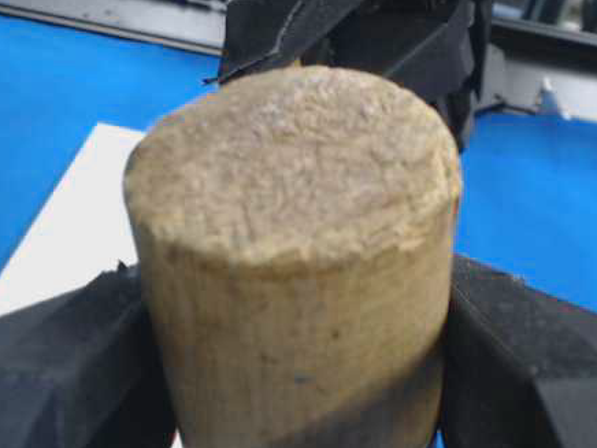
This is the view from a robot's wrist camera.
Question: Can you tell how far pixel (219, 378) is from the camera?
Answer: 10.8 cm

Question: Tell me the distance between pixel (423, 332) and pixel (93, 399).
Answer: 4.2 cm

Question: Check which of pixel (75, 280) and pixel (93, 399) is farther from the camera.
Answer: pixel (75, 280)

Question: For this image, determine the depth of pixel (589, 229).
Answer: 60.3 cm

Question: Need depth of pixel (423, 332) from the camera.
Answer: 11.1 cm

Question: If I'm looking through this camera, how far away is pixel (349, 289)?
Answer: 9.9 cm

